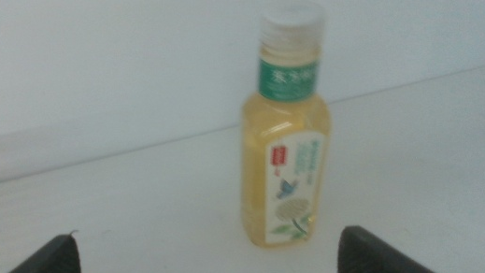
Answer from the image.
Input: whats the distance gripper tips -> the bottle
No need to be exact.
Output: It measures 20 centimeters.
